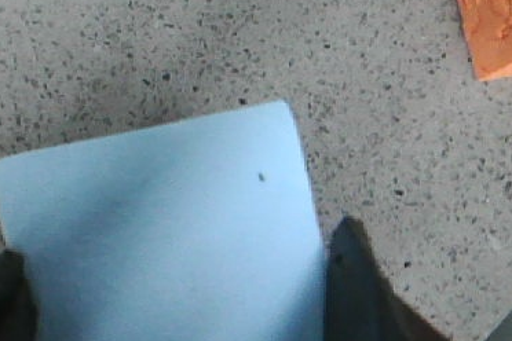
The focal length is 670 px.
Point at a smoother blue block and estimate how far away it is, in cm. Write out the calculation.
Pixel: (169, 239)
Edges: (39, 322), (323, 264)
Span in the image = sqrt((323 - 39)^2 + (322 - 264)^2) = 290 px
Physical span: about 5.1 cm
Depth = focal length * physical span / span in the image = 670 * 5.1 / 290 = 11.8 cm
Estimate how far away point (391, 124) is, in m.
0.255
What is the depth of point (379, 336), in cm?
9.7
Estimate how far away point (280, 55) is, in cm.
25.5
